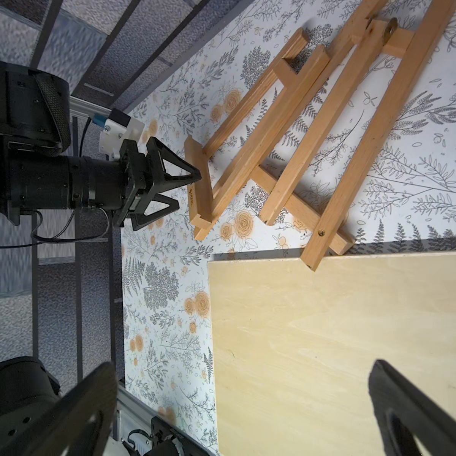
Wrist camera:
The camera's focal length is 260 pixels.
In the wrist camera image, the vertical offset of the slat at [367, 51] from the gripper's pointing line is 12.4 centimetres up.
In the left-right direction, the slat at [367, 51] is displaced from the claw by 12.7 centimetres to the right.
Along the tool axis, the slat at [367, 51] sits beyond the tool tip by 24.8 centimetres.
